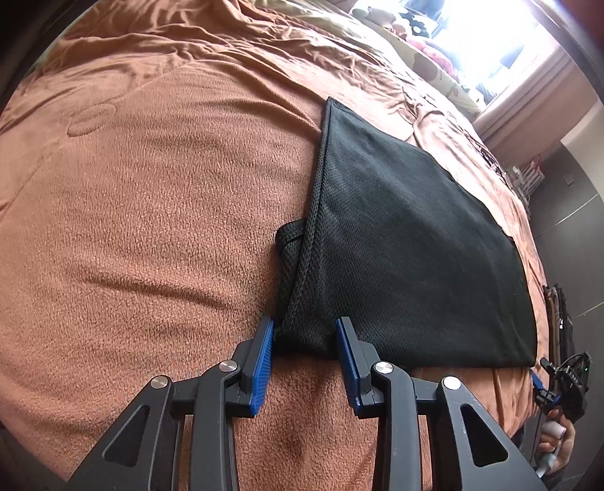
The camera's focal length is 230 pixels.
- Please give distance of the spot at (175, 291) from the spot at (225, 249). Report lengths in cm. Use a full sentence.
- The spot at (175, 291) and the spot at (225, 249) sit about 3.4 cm from each other.
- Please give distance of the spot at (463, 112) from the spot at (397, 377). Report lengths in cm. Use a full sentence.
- The spot at (463, 112) and the spot at (397, 377) sit about 181.4 cm from each other.
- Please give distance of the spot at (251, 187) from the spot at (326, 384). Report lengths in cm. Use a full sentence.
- The spot at (251, 187) and the spot at (326, 384) sit about 12.3 cm from each other.
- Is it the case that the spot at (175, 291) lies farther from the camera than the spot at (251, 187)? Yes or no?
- No
